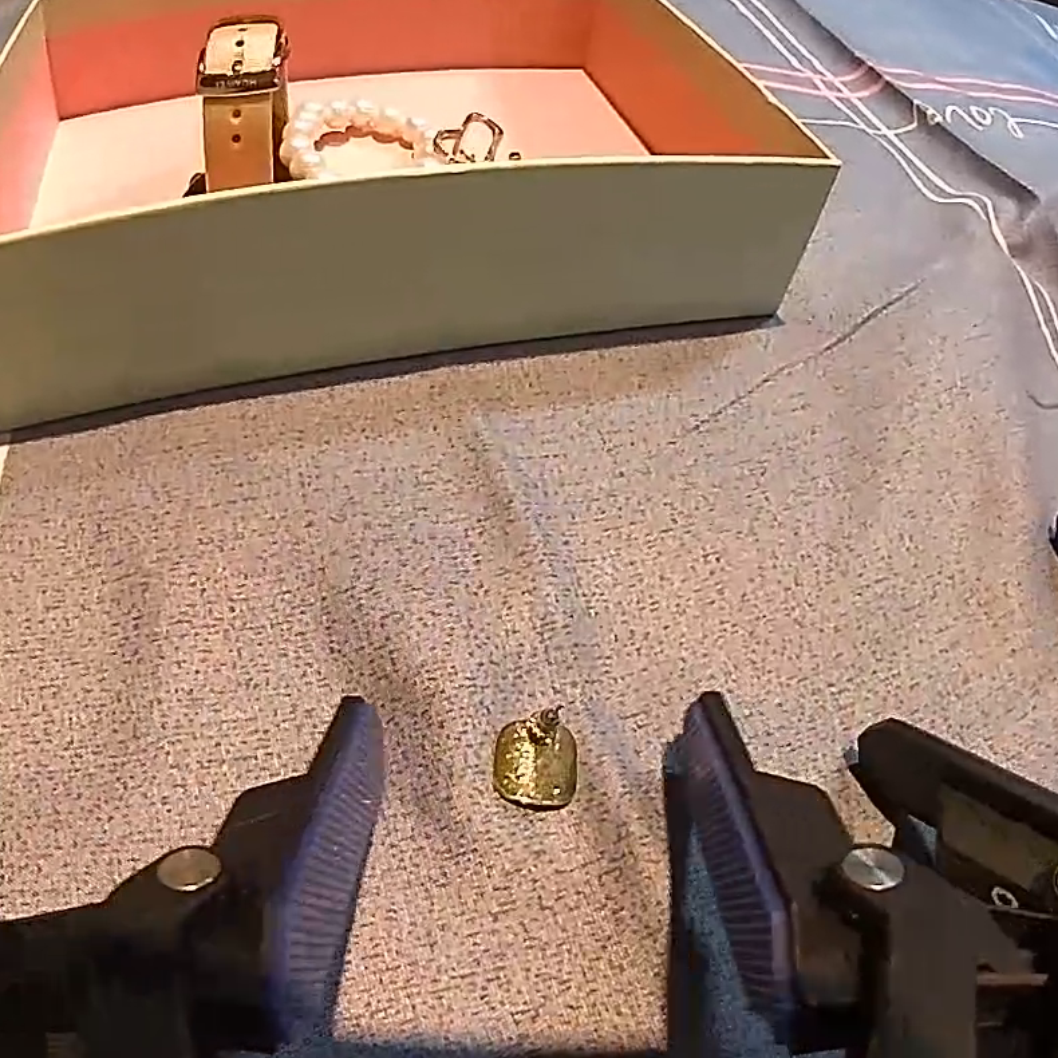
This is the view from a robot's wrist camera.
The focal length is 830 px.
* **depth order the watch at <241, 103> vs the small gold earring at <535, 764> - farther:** watch
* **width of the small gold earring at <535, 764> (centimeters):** 1.3
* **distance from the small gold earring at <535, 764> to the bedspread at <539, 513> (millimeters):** 50
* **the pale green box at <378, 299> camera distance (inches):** 6.3
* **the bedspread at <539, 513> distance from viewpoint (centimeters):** 15.5
